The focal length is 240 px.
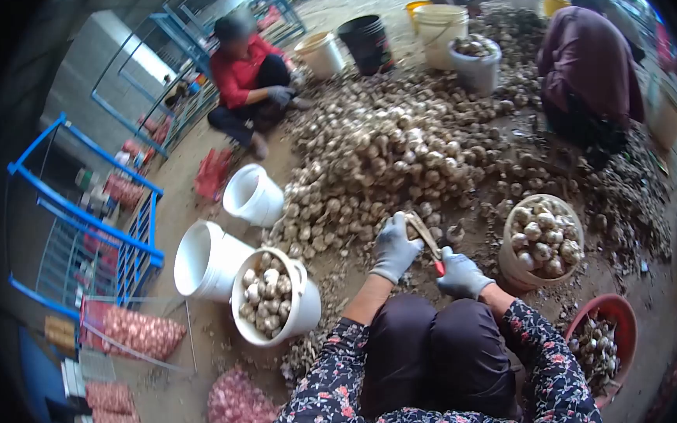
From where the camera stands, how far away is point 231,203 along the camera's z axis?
108.9 centimetres

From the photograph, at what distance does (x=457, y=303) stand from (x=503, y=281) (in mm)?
443

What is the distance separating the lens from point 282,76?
1271 mm

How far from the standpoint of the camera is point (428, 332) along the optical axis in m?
0.331

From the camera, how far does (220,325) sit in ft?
3.552

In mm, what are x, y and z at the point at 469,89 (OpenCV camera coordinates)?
(644, -615, 949)

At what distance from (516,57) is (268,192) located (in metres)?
1.650

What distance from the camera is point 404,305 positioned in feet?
1.188

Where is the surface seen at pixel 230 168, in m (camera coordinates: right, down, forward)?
(-0.797, -0.323, 1.630)

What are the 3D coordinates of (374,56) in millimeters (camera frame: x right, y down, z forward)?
(207, -943, 1226)

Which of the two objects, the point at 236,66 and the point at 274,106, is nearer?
the point at 236,66

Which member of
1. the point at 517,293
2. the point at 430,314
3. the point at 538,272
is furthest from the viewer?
the point at 517,293

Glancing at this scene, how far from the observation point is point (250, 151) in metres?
1.577

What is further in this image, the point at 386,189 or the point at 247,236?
the point at 247,236

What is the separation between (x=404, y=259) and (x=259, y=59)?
1.432 m

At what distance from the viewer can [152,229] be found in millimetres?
1819

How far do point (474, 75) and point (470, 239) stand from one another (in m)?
0.779

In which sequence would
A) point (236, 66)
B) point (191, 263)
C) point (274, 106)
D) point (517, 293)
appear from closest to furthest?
1. point (517, 293)
2. point (191, 263)
3. point (236, 66)
4. point (274, 106)

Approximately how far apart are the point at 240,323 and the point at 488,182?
3.508 feet

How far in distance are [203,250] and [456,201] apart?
96.2 centimetres

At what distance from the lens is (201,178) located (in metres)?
1.710

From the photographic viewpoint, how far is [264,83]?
4.256ft

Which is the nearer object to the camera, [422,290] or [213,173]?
[422,290]
